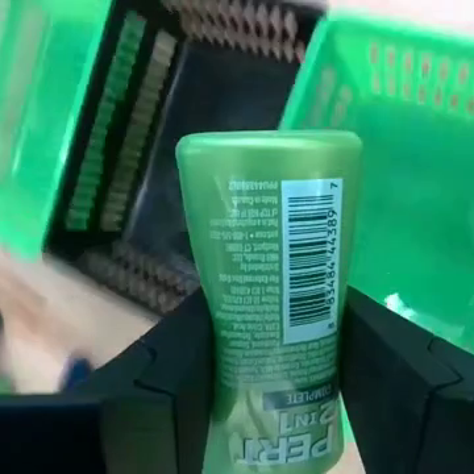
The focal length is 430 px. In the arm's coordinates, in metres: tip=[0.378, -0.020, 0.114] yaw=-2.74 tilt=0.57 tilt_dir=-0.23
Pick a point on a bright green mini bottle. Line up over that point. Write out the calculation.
Bright green mini bottle: at (273, 263)
Where the gripper would land: (281, 308)
Offset right in the picture ≈ 0.012 m
Offset up in the picture ≈ 0.015 m
Picture right, in the arm's axes = (cos(yaw), sin(yaw)) = (cos(-2.74), sin(-2.74)) = (-0.920, -0.391)
Picture up, in the arm's axes = (-sin(yaw), cos(yaw)) = (0.391, -0.920)
Move = offset right · picture right + offset up · picture up = 0.012 · (-0.920, -0.391) + 0.015 · (0.391, -0.920) = (-0.005, -0.018) m
Goal = tip + move = (0.378, -0.020) + (-0.005, -0.018) = (0.373, -0.038) m
Distance to move = √((-0.005)² + (-0.018)²) = 0.019 m
Lined up already (within 0.02 m)? 0.019 < 0.02, so yes
